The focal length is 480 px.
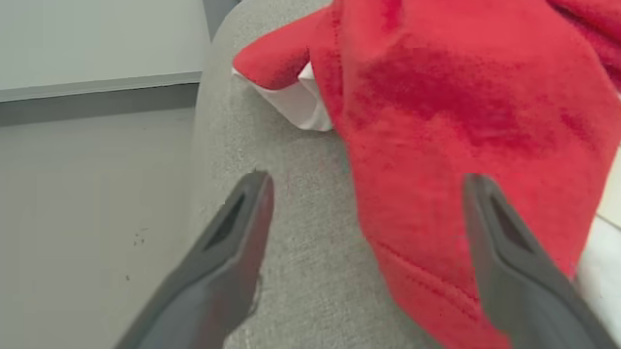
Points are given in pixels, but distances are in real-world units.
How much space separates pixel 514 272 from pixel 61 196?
27.86 inches

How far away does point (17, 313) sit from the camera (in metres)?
0.564

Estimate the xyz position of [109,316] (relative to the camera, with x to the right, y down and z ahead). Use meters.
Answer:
(-0.223, 0.157, 0.557)

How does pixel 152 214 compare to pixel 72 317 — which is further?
pixel 152 214

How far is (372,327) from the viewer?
17.4 cm

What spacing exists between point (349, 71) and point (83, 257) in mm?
552

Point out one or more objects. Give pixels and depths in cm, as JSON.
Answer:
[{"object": "red jersey", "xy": [488, 92], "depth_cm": 13.4}]

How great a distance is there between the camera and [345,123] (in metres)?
0.169

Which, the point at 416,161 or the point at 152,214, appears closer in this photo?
the point at 416,161

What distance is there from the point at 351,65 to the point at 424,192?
50 millimetres

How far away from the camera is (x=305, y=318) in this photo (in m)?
0.185

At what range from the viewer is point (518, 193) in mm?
131

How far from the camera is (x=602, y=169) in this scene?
128 millimetres

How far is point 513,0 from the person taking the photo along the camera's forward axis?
0.472ft

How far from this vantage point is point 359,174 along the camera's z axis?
159 mm

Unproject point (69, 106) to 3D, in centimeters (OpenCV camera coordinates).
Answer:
(-39.4, -11.3, 81.0)

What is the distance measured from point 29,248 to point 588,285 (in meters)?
0.652

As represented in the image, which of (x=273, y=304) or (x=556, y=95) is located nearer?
(x=556, y=95)
